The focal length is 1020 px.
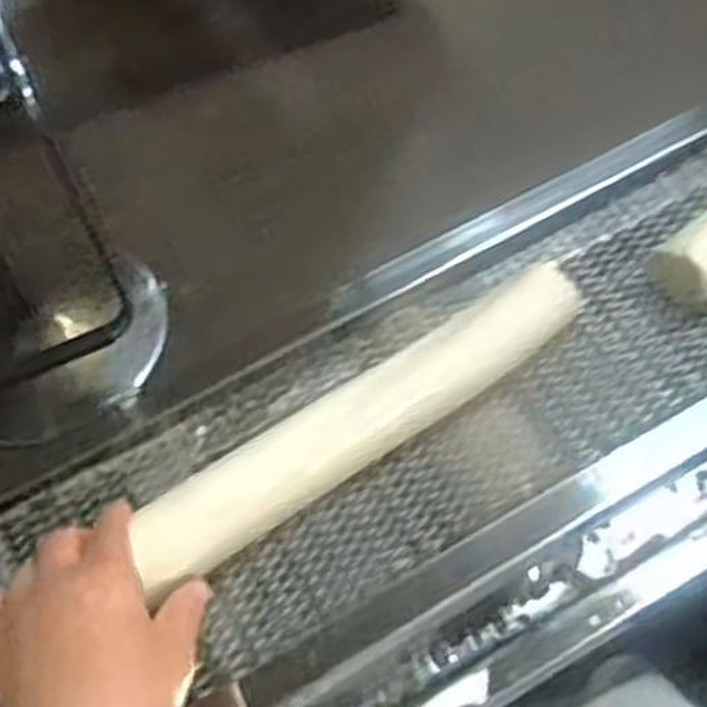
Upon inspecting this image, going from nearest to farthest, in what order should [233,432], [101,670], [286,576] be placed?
[101,670]
[286,576]
[233,432]

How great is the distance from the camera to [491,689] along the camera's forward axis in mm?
616

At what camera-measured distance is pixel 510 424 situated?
609mm

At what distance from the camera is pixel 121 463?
0.63 m

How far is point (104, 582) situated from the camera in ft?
1.59

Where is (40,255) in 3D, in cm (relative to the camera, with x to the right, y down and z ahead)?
(-45.9, -14.4, 150.4)

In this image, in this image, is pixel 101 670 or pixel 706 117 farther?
pixel 706 117

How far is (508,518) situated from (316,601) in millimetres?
115

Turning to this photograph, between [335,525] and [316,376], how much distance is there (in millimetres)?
108

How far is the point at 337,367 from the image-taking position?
656mm

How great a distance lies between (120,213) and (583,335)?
1136mm

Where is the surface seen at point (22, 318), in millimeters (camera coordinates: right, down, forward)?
(-481, -52, 1499)

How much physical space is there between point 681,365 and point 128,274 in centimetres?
114.8

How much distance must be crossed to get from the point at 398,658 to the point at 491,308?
0.773ft

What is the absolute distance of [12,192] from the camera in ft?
4.81

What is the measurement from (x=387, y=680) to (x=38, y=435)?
0.99 metres

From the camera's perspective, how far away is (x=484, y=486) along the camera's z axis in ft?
1.94

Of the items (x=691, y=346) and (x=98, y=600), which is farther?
(x=691, y=346)

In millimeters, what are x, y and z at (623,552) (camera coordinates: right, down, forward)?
(186, 136, 716)

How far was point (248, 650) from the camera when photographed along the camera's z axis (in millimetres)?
559

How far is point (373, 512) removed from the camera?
1.927 ft

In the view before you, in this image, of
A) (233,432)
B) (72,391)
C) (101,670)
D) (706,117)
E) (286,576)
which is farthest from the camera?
(72,391)

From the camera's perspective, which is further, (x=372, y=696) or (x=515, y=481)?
(x=372, y=696)
